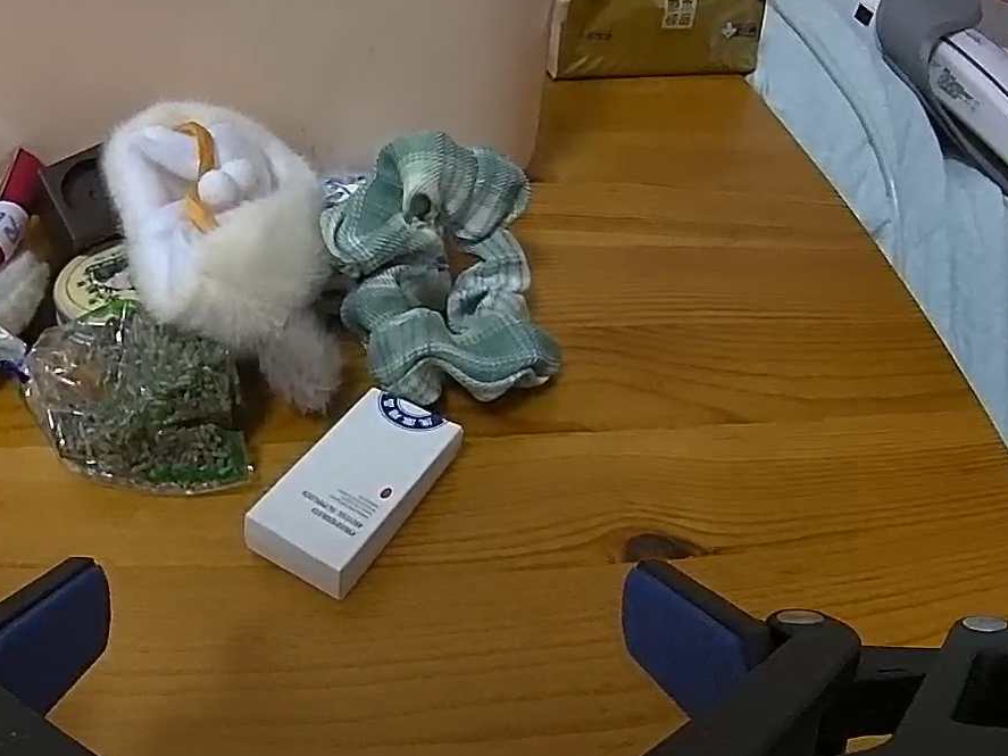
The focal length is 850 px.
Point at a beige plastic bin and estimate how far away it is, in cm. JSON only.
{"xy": [227, 17], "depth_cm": 27.6}
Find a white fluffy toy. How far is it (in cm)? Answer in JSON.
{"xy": [216, 233], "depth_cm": 23.7}
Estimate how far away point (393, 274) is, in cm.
25.3
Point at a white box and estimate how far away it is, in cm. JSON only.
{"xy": [355, 491], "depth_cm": 22.3}
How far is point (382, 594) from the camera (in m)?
0.22
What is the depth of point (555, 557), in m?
0.22
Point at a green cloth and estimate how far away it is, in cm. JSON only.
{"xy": [443, 279], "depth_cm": 27.1}
